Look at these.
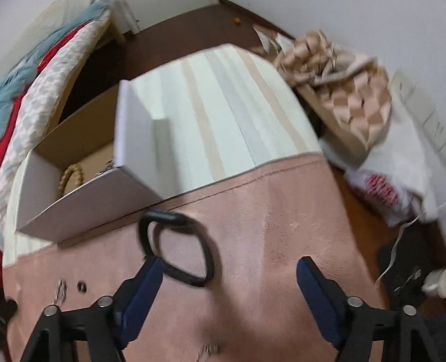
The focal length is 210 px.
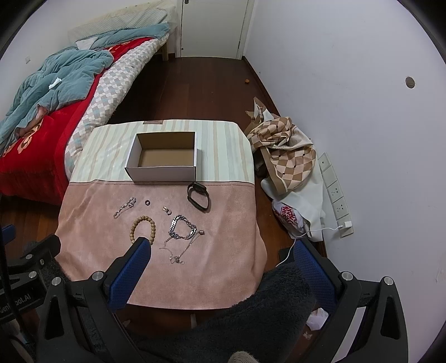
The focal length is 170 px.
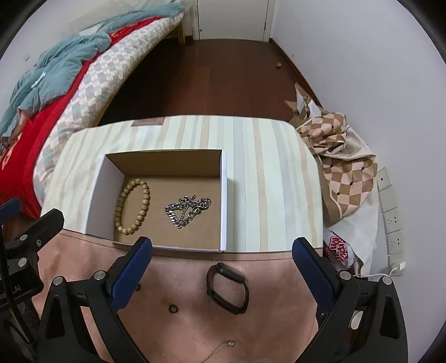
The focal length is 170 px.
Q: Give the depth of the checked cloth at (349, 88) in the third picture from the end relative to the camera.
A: 49.2 cm
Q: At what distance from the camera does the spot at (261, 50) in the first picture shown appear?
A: 68.2 cm
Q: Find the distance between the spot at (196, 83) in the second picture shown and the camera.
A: 146.0 cm
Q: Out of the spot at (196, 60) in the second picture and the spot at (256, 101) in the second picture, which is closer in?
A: the spot at (256, 101) in the second picture
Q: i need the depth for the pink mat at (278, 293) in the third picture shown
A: 20.1 cm
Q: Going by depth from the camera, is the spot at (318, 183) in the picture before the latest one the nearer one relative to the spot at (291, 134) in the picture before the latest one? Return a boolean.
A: true
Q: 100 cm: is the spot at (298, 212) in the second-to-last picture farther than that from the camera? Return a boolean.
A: false
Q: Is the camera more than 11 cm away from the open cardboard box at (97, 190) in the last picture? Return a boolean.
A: true
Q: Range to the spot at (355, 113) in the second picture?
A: 52.6 cm
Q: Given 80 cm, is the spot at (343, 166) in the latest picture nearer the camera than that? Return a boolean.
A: true
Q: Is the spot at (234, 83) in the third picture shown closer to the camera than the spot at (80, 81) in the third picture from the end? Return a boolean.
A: true
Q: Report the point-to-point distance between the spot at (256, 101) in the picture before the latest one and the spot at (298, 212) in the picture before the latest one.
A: 74.4 cm
